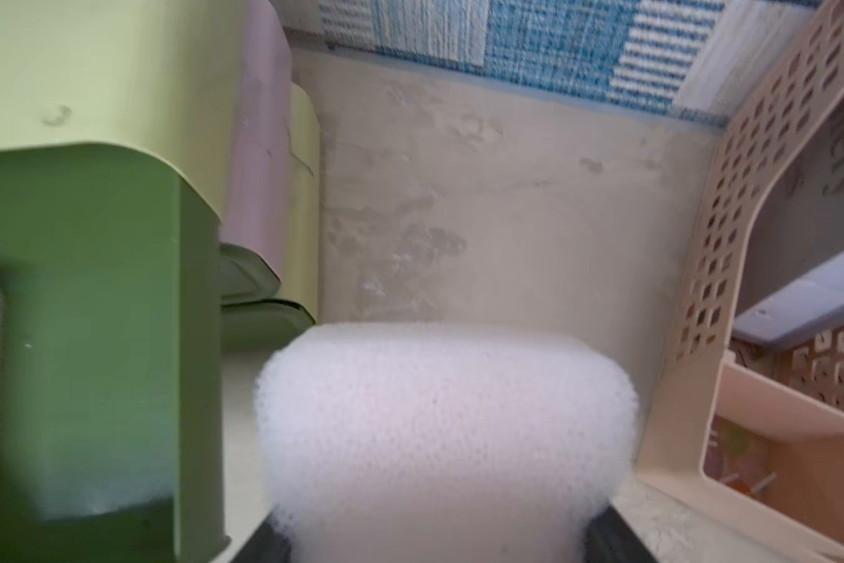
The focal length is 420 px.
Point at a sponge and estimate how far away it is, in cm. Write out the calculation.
Location: (445, 441)
Edges: (268, 487), (615, 487)
Size in the image = 615 - 268 = 347 px
True size: about 7.1 cm
Depth = focal length * true size / size in the image = 420 * 7.1 / 347 = 8.6 cm
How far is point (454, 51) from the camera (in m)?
0.485
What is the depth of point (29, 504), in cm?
18.3
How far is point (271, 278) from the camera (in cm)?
26.0
